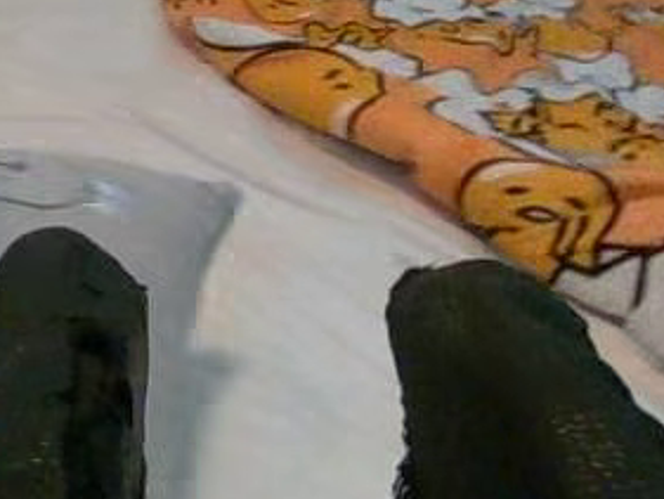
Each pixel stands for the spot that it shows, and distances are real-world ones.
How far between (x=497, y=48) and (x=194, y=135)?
394 mm

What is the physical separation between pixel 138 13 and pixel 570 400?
3.039 feet

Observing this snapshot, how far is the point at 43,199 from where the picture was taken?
1.080ft

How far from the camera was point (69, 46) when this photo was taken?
32.91 inches

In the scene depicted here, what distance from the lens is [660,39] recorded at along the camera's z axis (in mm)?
1156

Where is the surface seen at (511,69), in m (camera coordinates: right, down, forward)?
(0.169, -0.172, 0.957)

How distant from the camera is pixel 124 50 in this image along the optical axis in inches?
33.45

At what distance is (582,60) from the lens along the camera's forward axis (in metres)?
1.037

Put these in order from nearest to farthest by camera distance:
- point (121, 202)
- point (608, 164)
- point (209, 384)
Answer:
point (121, 202) → point (209, 384) → point (608, 164)

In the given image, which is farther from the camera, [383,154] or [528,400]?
[383,154]

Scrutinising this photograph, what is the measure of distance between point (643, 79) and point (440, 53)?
8.36 inches

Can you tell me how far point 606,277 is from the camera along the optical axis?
607 mm

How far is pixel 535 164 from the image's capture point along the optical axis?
0.665 m

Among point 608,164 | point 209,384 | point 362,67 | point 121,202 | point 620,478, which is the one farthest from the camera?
point 362,67

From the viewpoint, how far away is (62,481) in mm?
64

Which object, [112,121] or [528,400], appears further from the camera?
[112,121]

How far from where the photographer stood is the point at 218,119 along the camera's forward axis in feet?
2.507

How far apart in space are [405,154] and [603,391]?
2.088 feet

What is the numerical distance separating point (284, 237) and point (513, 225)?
0.148 m

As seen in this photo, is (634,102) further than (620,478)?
Yes

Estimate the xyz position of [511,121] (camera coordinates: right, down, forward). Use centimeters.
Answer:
(13.6, -9.9, 77.6)

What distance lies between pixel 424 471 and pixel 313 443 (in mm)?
382

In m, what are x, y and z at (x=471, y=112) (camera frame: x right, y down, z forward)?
(0.105, -0.106, 0.771)
